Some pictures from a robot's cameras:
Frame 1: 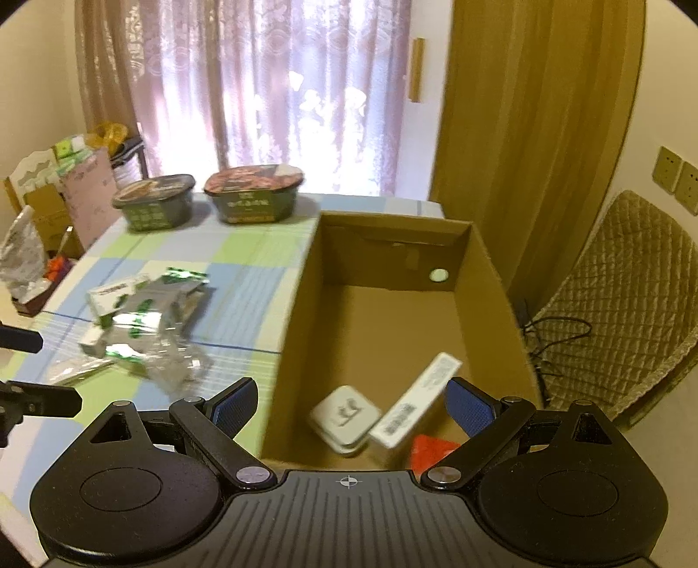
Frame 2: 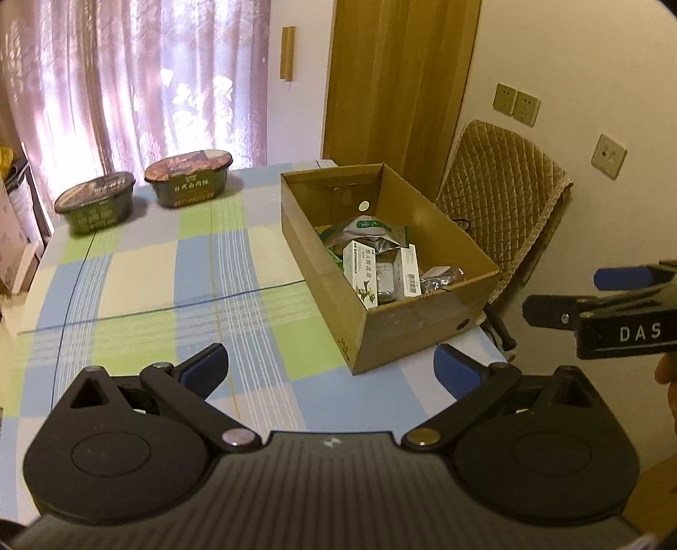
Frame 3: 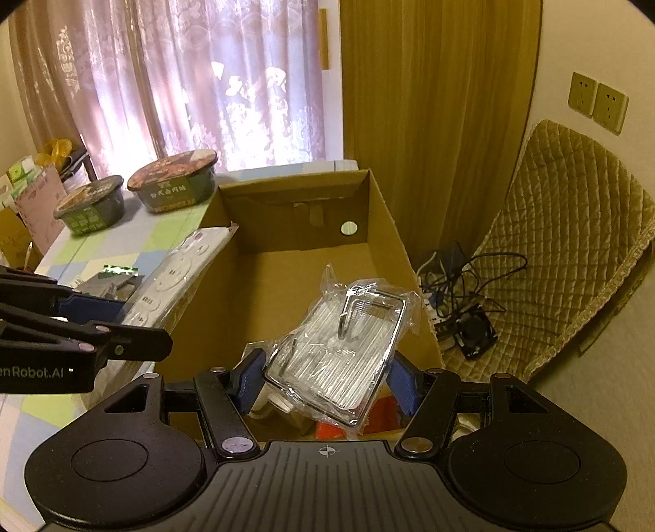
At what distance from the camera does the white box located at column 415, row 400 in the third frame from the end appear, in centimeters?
roughly 28.9 centimetres

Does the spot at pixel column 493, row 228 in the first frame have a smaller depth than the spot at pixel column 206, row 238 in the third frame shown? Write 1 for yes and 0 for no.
0

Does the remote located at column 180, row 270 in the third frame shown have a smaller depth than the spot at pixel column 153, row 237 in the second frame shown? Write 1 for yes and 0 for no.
1

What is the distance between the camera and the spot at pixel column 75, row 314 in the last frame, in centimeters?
roughly 14.1 centimetres

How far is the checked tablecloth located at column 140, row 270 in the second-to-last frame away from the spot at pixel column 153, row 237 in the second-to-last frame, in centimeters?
roughly 9.9 centimetres

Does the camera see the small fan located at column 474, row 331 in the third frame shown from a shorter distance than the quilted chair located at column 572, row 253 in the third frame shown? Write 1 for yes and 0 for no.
0

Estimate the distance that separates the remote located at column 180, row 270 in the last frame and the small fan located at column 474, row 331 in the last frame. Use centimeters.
roughly 70.8 centimetres

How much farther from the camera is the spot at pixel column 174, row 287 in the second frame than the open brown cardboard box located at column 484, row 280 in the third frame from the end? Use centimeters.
11.8 centimetres

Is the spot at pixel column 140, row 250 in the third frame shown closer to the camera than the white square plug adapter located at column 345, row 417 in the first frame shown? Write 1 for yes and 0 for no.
0

